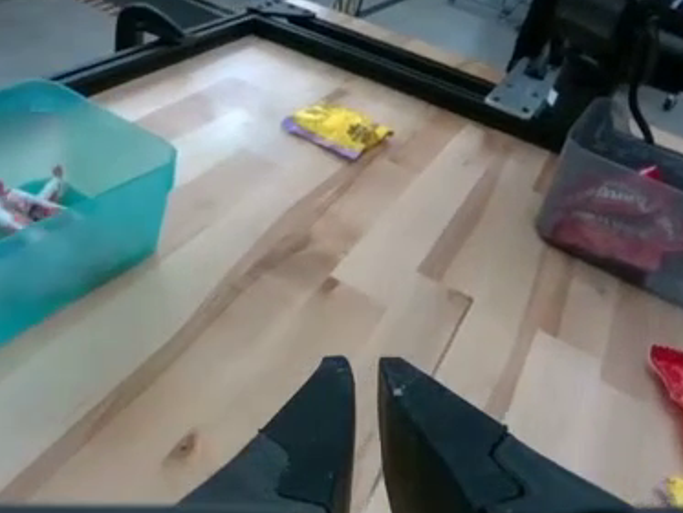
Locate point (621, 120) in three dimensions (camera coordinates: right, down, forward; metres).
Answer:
(0.266, -0.129, 0.581)

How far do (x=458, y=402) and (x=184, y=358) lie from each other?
245 mm

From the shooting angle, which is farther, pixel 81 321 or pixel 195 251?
pixel 195 251

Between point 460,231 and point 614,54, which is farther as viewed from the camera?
point 614,54

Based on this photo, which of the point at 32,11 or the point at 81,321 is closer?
the point at 81,321

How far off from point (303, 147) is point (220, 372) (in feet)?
0.846

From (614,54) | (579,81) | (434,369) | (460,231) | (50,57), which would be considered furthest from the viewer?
(50,57)

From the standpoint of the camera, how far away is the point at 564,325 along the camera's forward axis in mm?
396

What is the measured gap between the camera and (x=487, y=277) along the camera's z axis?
0.420 meters

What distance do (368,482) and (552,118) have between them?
0.460 m

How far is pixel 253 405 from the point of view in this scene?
293mm

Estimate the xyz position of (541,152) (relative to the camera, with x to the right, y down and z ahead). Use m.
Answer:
(0.197, -0.102, 0.601)

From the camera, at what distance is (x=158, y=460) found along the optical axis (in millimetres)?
259

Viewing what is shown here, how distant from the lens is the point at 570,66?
0.594 metres

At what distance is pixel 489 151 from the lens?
57.8 cm

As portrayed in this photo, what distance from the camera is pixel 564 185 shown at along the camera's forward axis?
17.58 inches

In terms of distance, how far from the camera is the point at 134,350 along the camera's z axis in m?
0.303

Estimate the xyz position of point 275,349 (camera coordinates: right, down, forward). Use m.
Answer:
(-0.037, 0.051, 0.325)

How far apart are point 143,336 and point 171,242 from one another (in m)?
0.083

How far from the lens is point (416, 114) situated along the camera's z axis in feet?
2.007

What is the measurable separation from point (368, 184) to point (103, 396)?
10.97 inches

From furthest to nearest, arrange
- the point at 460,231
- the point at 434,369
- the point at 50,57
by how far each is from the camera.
the point at 50,57, the point at 460,231, the point at 434,369

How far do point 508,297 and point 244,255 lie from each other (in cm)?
17.9
